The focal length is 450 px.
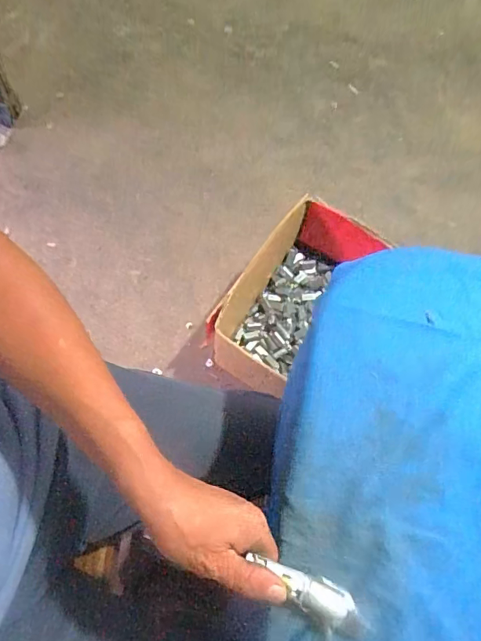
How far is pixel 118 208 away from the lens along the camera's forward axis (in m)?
1.24

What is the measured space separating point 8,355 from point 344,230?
0.87 metres

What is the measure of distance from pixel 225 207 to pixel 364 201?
45.6cm

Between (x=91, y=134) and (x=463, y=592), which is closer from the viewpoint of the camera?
(x=463, y=592)

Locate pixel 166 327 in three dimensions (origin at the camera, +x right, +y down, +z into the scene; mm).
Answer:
(-180, 34, 1087)

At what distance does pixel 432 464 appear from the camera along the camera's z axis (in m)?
0.36

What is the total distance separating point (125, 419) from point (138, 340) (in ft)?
2.60

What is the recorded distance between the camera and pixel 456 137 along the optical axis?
1.41m

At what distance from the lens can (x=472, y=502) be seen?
350mm

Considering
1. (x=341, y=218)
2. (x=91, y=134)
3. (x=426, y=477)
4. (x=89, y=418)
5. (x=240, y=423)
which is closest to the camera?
(x=89, y=418)

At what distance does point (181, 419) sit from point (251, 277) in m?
0.56

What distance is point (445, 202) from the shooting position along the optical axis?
1.34m

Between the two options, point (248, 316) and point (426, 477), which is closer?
point (426, 477)

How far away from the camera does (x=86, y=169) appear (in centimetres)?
129.0

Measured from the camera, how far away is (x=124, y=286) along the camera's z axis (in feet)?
3.70

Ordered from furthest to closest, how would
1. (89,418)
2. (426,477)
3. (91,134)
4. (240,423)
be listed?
(91,134) → (240,423) → (426,477) → (89,418)

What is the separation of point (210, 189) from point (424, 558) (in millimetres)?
1101

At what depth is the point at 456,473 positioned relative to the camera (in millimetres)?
359

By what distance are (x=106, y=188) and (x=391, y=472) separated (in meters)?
1.14

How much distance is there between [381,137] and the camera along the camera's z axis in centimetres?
144.0

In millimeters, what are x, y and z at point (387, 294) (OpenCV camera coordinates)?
(127, -15, 415)

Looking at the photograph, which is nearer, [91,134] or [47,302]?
[47,302]

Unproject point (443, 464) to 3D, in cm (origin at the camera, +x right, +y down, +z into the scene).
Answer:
(16.5, 12.3, 36.2)
